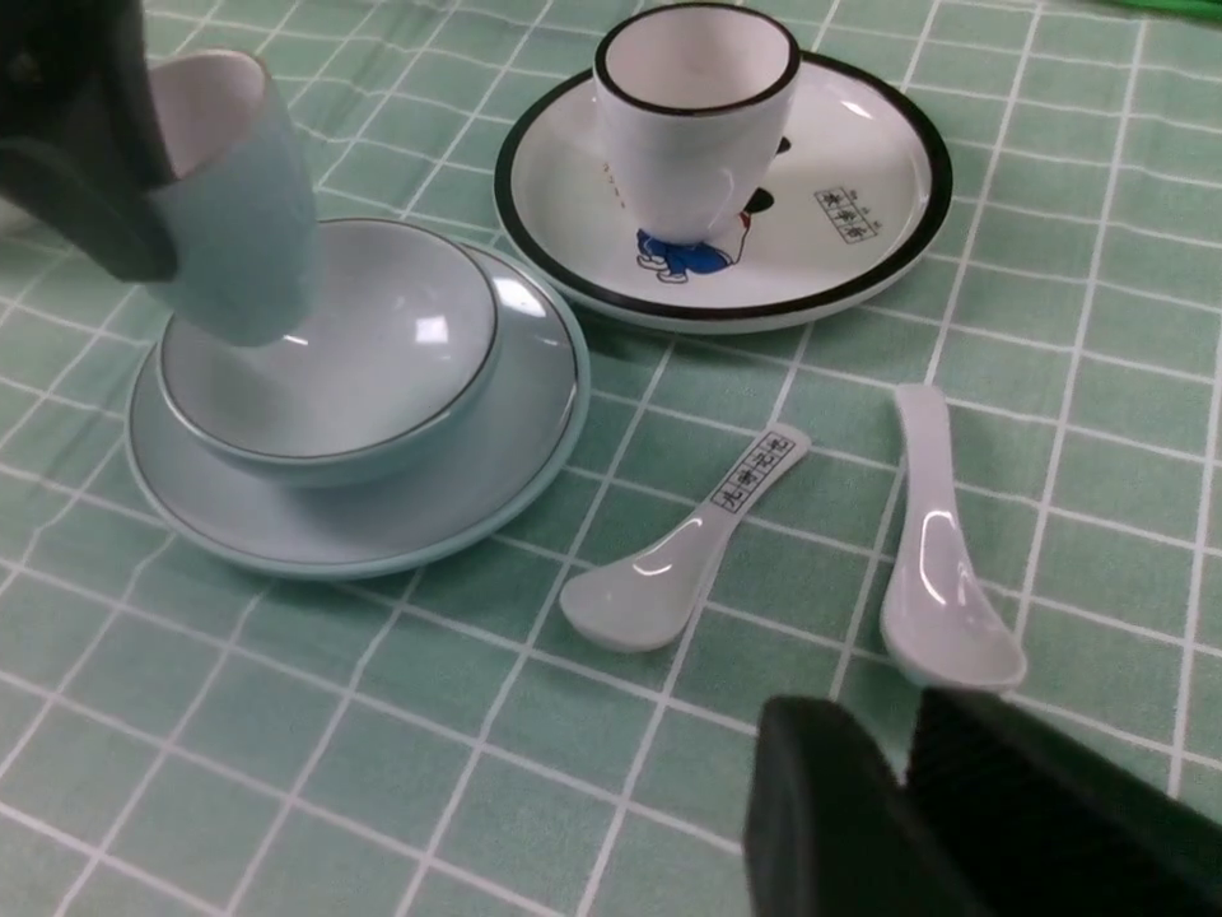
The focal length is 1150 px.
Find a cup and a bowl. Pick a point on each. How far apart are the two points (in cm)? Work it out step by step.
Cup: pixel (699, 59), depth: about 46.7 cm
Bowl: pixel (331, 405), depth: about 43.1 cm
Offset in the image plane: about 20.2 cm
Depth offset = 46.7 - 43.1 = 3.6 cm
Distance = sqrt(offset in the image plane^2 + depth offset^2) = sqrt(20.2^2 + 3.6^2) = 20.5 cm
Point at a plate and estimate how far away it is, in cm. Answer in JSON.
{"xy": [840, 220], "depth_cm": 49.5}
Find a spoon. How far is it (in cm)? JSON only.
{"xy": [630, 600], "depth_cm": 37.8}
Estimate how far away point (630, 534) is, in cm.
41.4
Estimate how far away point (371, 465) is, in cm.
39.0
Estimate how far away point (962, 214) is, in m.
0.50
